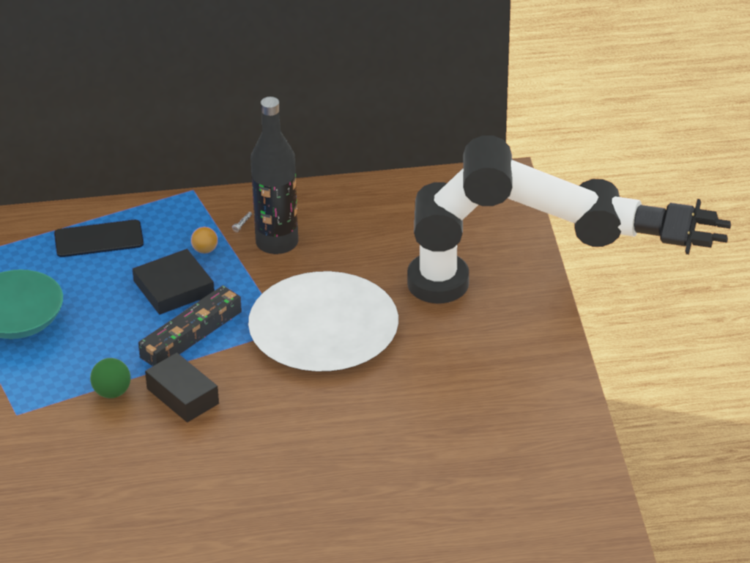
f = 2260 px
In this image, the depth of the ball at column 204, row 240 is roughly 12.9 ft.
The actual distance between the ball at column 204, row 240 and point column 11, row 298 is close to 1.1 ft.
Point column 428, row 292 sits 12.6 ft from the camera.
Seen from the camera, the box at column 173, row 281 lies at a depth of 12.7 ft.
